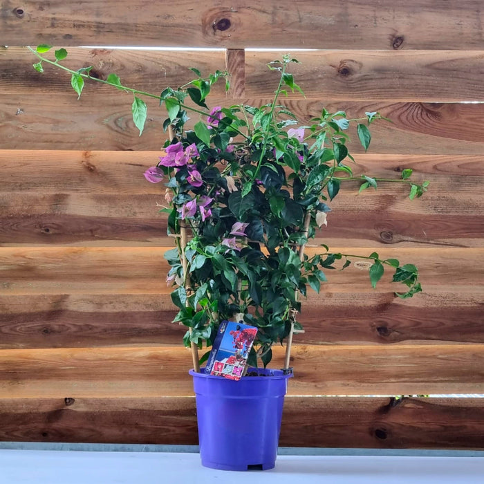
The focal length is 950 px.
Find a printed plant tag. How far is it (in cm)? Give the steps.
Position in the image: (231, 350)
Endpoints: (219, 375), (242, 323)
Size in pixels = √((242 - 219)² + (375 - 323)²) = 57 px
Real size ≈ 9.0 cm
Distance = focal length × real size / size in pixels = 950 × 9.0 / 57 = 150.0 cm
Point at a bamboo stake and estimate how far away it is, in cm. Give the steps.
Position in the image: (184, 270)
Endpoints: (170, 124), (197, 371)
Size in pixels = √((197 - 170)² + (371 - 124)²) = 248 px
Real size ≈ 40.9 cm
Distance = focal length × real size / size in pixels = 950 × 40.9 / 248 = 156.7 cm
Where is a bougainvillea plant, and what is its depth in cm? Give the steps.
Position in the image: (249, 203)
Endpoints: (48, 45), (299, 325)
Size in pixels = √((299 - 48)² + (325 - 45)²) = 376 px
Real size ≈ 61.0 cm
Distance = focal length × real size / size in pixels = 950 × 61.0 / 376 = 154.1 cm
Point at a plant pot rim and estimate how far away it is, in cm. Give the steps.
Position in the image: (263, 377)
Endpoints: (191, 374), (293, 374)
Size in pixels = 293 - 191 = 102 px
Real size ≈ 17.2 cm
Distance = focal length × real size / size in pixels = 950 × 17.2 / 102 = 160.2 cm
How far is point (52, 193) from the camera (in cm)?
180.4
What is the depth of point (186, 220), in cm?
156.3
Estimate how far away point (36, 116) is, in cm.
181.4
